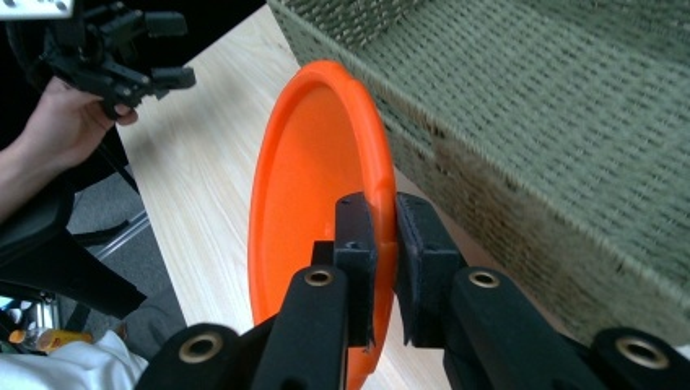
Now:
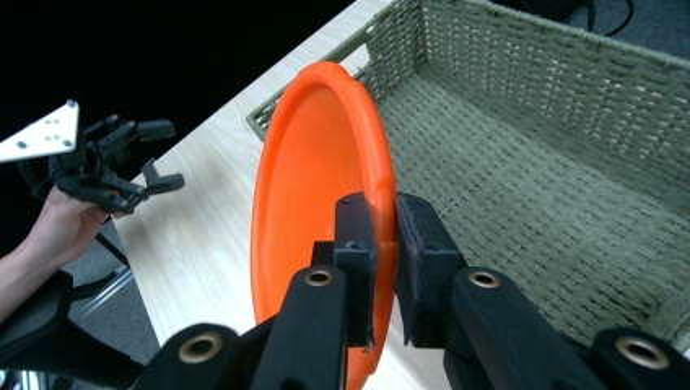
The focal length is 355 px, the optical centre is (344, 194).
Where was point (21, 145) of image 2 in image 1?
[10, 4]
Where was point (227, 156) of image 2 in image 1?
[243, 71]
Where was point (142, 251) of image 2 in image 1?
[148, 164]
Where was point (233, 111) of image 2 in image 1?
[252, 27]
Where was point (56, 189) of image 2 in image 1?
[55, 79]
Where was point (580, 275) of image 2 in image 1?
[659, 182]
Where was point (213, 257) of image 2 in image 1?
[224, 170]
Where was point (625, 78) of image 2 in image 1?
out of view
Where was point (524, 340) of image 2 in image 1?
on the gripper
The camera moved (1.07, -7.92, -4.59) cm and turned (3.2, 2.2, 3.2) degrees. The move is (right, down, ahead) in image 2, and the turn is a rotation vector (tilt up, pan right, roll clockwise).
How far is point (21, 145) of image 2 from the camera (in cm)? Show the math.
Same point in image 1: (10, 4)
Lens distortion: small
With the camera's turn undone = (10, 4) rotated by (-3.2, -2.2, -3.2) degrees = (-17, 41)
Disparity in y = 41 - 145 = -104 px
Pixels from centre = 41 - 194 = -153 px
Depth = (focal length * move down - pixels from centre * move ahead) / disparity = (355 * (-7.92) - (-153) * (-4.59)) / (-104) = (-2811.6 - 702.27) / (-104) = -3513.87 / (-104) = 33.8 cm
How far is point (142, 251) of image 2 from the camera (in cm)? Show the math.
Same point in image 1: (148, 164)
Lens distortion: small
With the camera's turn undone = (148, 164) rotated by (-3.2, -2.2, -3.2) degrees = (129, 195)
Disparity in y = 195 - 251 = -56 px
Pixels from centre = 195 - 194 = 1 px
Depth = (focal length * move down - pixels from centre * move ahead) / disparity = (355 * (-7.92) - 1 * (-4.59)) / (-56) = (-2811.6 - (-4.59)) / (-56) = -2807.01 / (-56) = 50.1 cm
